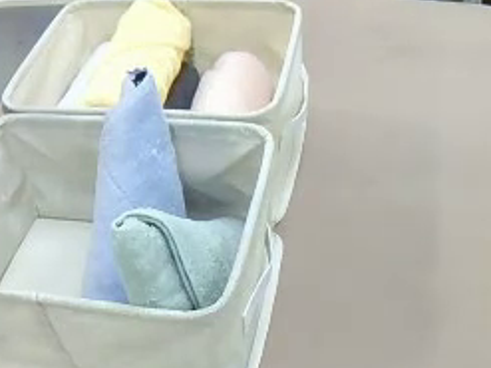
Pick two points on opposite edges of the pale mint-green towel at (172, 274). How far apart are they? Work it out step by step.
Actual size: about 6.6 cm
Edges: (168, 309), (179, 216)
Size in the image = sqrt((179 - 168)^2 + (309 - 216)^2) = 94 px
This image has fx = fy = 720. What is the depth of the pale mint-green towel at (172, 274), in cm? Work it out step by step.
Distance = focal length * actual size / size in the image = 720 * 6.6 / 94 = 50.6 cm
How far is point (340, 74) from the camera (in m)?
0.904
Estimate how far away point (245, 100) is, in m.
0.755
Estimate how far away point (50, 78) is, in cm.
78.5
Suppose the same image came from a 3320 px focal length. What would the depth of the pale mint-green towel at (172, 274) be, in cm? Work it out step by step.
Distance = focal length * actual size / size in the image = 3320 * 6.6 / 94 = 233.1 cm
